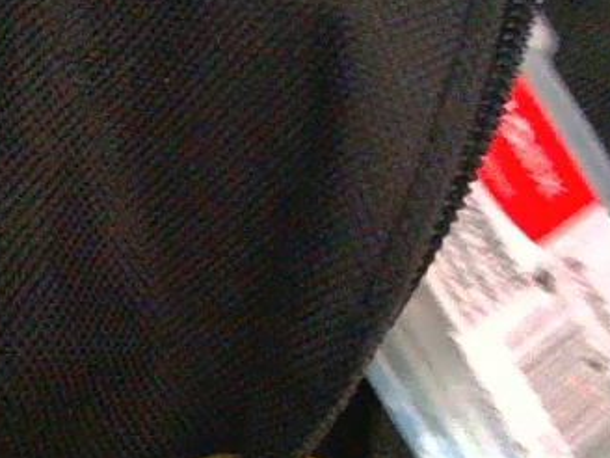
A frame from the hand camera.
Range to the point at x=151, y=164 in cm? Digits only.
8.5
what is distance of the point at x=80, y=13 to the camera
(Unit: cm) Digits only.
8.0
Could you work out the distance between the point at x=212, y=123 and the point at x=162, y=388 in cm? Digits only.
3.2
